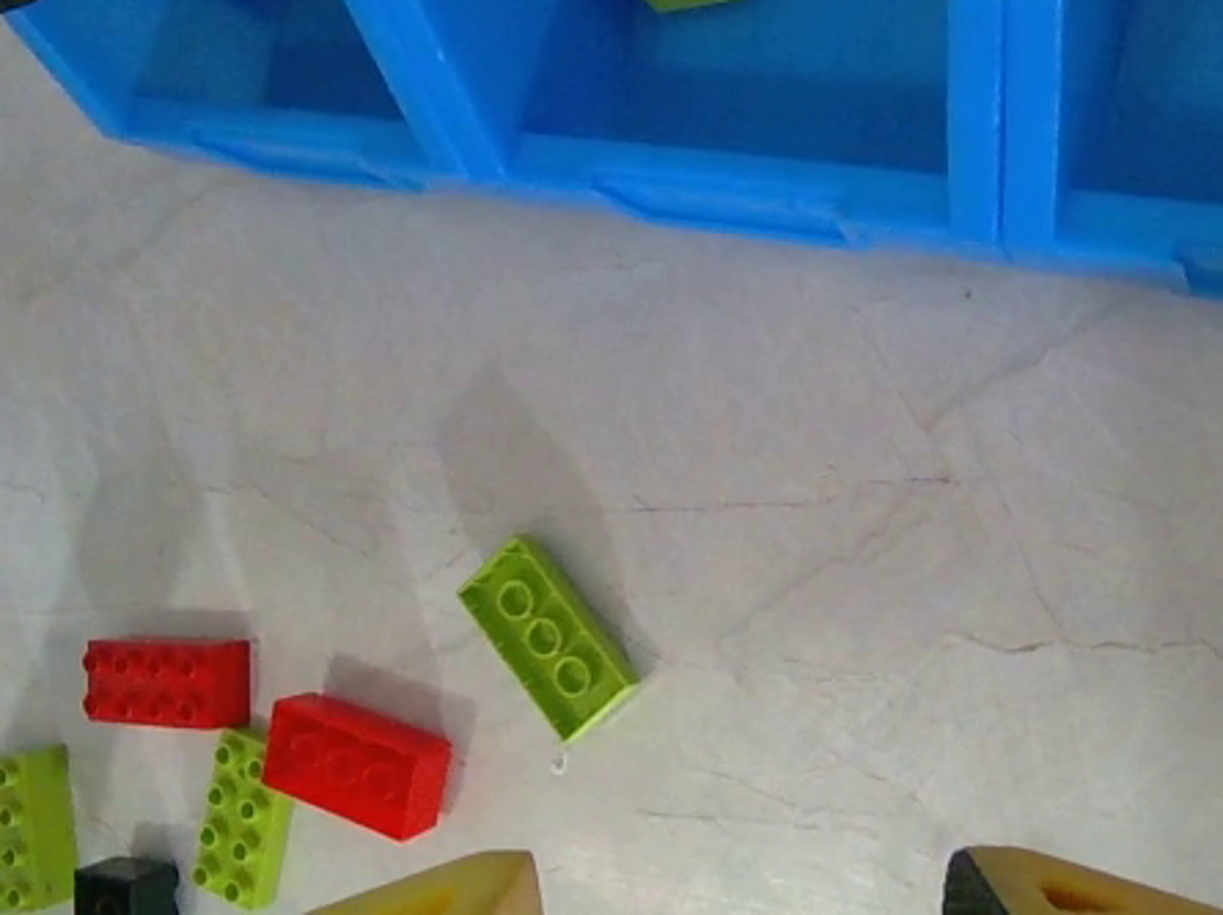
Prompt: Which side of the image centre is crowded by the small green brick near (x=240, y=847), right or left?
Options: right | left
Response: left

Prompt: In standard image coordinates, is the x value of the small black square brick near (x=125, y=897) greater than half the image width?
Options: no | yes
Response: no

